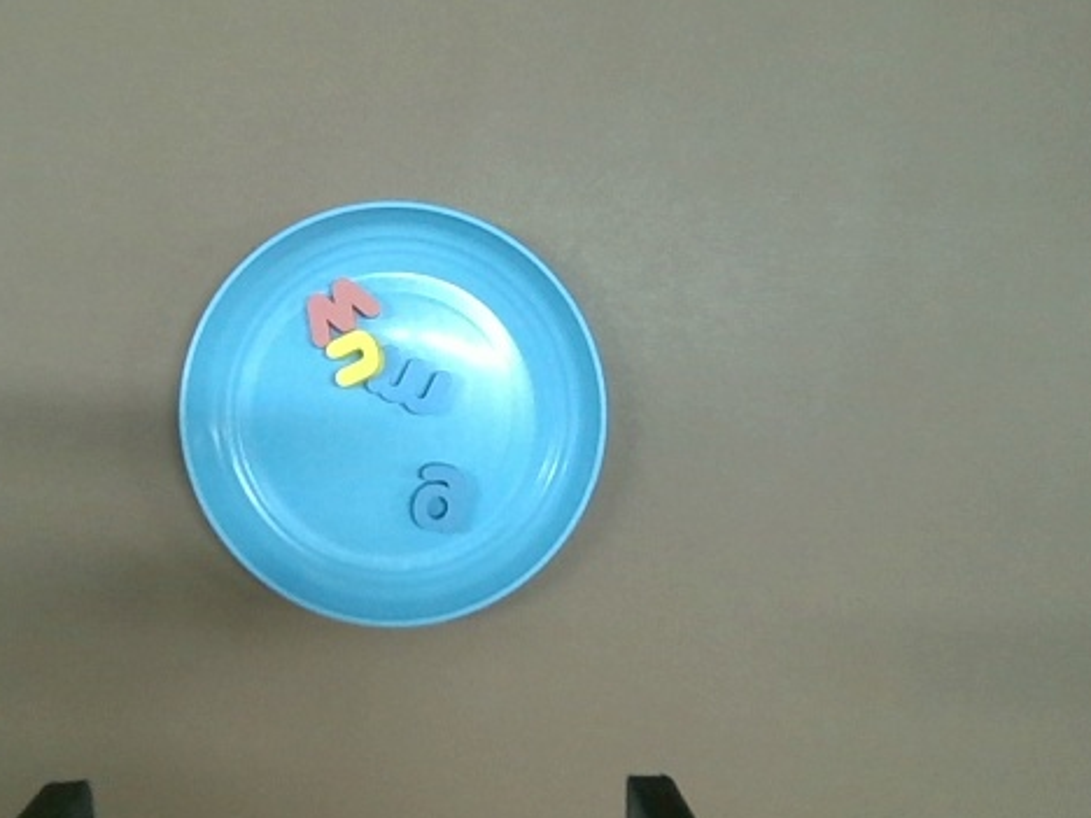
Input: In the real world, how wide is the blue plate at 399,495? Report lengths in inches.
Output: 7.8
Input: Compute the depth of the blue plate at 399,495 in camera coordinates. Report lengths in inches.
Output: 17.4
